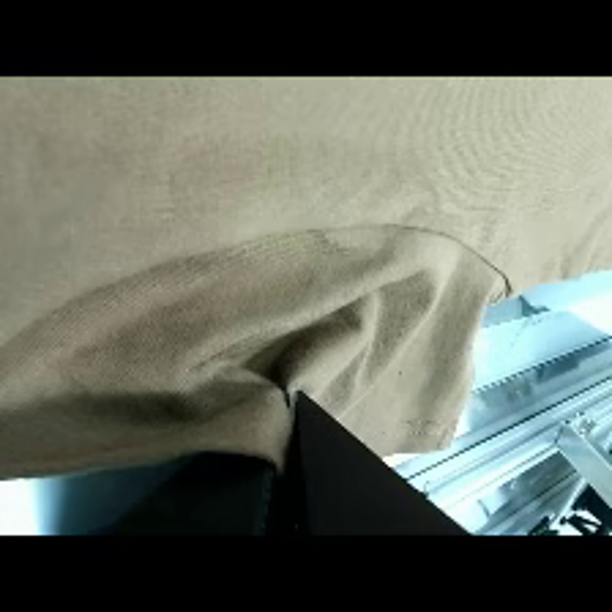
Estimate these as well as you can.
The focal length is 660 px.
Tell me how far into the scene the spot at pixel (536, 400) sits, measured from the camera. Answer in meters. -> The spot at pixel (536, 400) sits about 0.408 meters away.
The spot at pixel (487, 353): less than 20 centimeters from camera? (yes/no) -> No
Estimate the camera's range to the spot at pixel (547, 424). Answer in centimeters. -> I'd say 40.9 centimeters.
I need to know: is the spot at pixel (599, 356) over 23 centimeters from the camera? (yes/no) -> Yes
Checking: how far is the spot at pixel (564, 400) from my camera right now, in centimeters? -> I'd estimate 43.1 centimeters.
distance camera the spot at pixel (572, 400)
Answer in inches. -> I'd estimate 16.9 inches.
